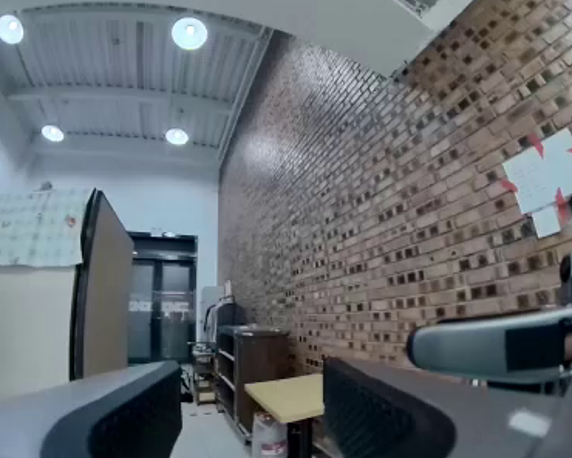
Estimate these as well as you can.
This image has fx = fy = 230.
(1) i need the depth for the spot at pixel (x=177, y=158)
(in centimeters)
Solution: 571.2cm
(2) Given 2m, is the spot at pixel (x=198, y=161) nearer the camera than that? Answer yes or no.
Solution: No
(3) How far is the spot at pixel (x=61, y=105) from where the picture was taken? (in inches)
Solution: 139.6in
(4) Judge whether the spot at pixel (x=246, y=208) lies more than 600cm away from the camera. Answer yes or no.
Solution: No
